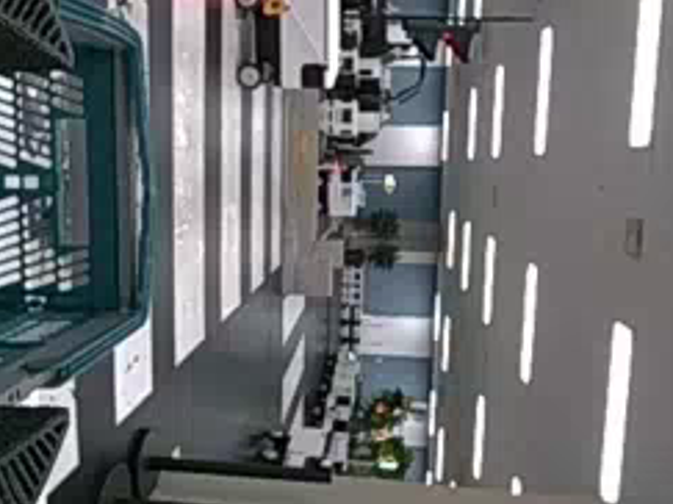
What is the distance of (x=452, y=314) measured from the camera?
39.228 ft

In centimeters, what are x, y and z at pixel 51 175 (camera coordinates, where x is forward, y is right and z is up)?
(40.0, -19.7, 5.3)

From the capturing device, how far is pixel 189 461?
9.003 ft

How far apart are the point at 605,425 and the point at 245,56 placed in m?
3.69

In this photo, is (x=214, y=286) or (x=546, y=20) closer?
(x=214, y=286)

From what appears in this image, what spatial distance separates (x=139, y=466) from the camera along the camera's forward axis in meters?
2.65

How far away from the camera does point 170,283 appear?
3.06m

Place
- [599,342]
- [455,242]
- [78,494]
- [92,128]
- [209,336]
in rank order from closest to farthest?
[92,128] → [78,494] → [209,336] → [599,342] → [455,242]

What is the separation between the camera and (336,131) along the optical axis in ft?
29.93

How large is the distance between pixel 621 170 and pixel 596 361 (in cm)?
139.1

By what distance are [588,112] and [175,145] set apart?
11.125 feet

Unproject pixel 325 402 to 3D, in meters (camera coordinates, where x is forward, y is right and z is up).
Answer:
(10.064, -0.204, -2.509)

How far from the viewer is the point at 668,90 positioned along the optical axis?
3549 mm

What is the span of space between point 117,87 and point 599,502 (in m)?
3.21

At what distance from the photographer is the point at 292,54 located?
4.20 m

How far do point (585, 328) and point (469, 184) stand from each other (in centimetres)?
601.2

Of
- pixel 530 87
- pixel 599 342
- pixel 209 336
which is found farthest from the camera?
pixel 530 87

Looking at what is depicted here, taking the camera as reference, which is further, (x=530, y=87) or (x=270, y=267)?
(x=530, y=87)

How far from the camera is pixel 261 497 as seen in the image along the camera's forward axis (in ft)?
9.44

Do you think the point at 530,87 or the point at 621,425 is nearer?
the point at 621,425

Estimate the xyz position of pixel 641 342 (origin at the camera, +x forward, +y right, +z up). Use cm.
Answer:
(381.6, 185.6, -55.0)

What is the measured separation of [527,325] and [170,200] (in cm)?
454.5

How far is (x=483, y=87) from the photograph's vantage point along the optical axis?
31.283 feet
